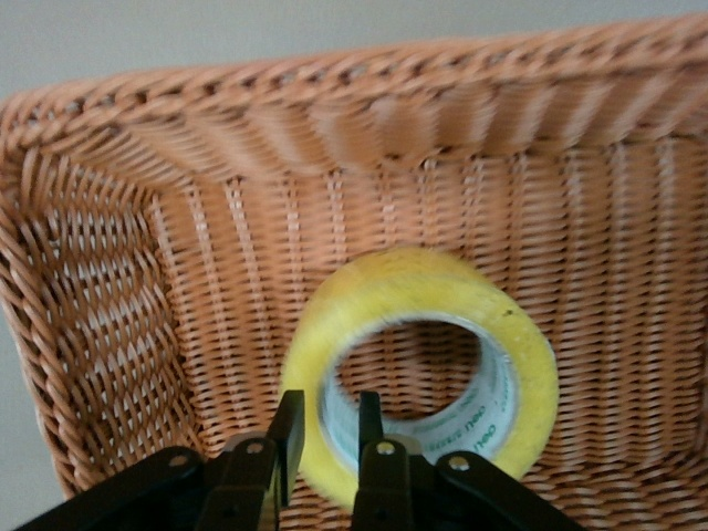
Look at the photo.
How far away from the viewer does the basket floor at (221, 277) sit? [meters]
0.221 m
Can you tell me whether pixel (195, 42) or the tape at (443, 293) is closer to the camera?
The tape at (443, 293)
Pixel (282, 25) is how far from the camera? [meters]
0.192 m
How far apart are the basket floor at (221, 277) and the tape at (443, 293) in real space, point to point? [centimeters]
12.3 cm
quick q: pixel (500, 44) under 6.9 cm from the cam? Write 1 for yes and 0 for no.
0
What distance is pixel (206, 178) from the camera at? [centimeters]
20.4 cm
